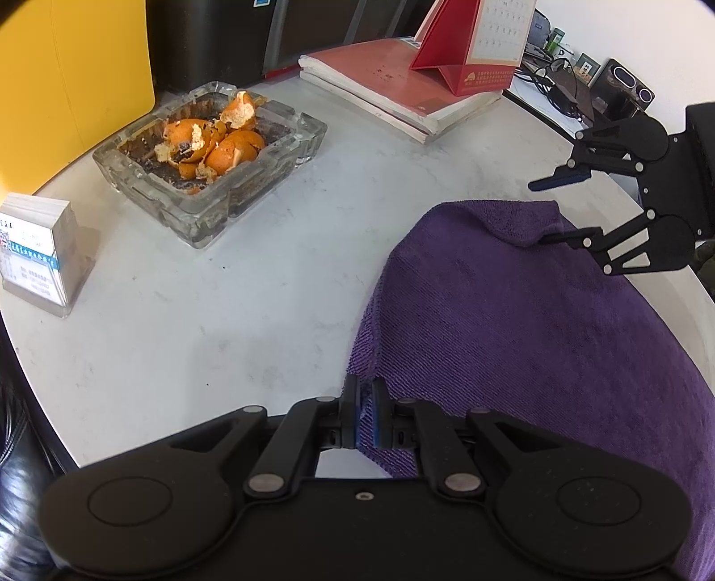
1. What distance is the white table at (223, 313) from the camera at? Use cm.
18.0 cm.
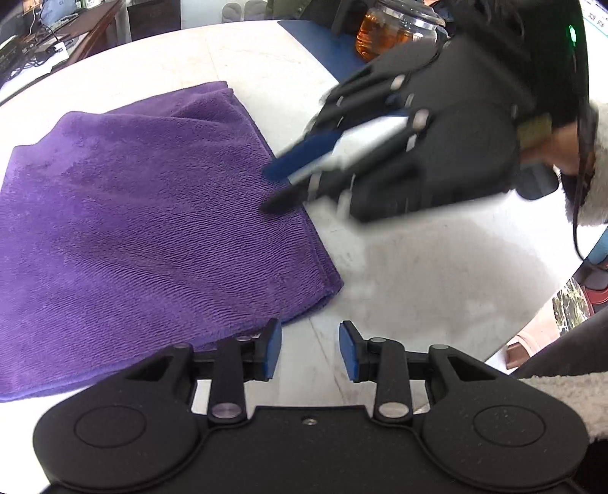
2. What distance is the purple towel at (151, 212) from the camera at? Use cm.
15.7 cm.
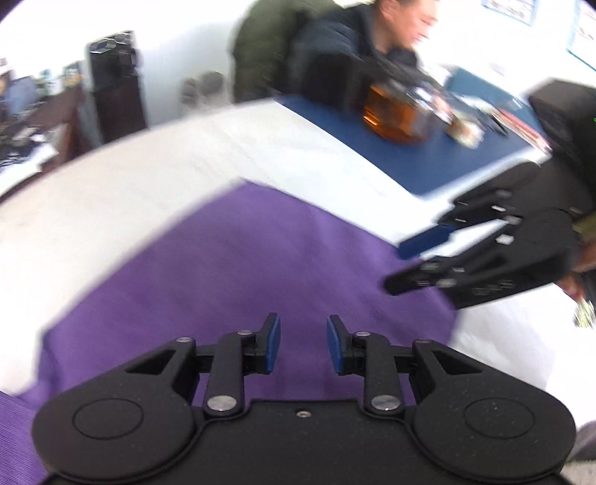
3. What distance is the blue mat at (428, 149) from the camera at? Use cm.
45.5 cm.
